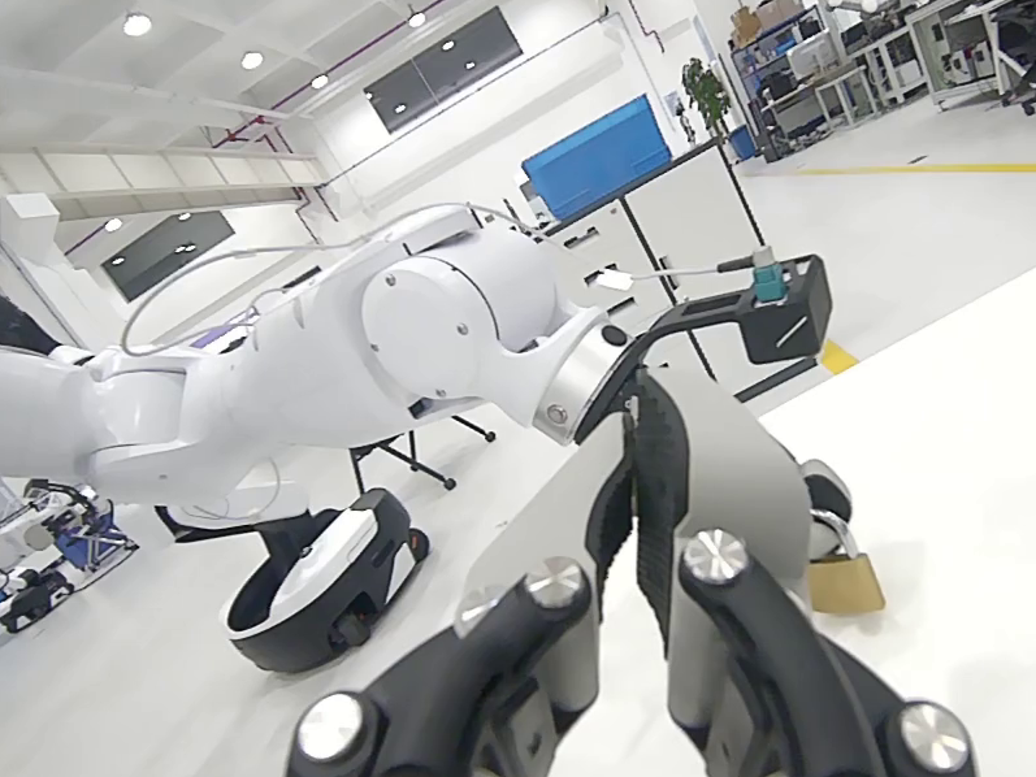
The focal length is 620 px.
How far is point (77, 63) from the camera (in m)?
4.54
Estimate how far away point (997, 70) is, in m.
4.11
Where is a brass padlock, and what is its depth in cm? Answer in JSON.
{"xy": [844, 586], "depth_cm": 35.1}
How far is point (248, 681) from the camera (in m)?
2.34
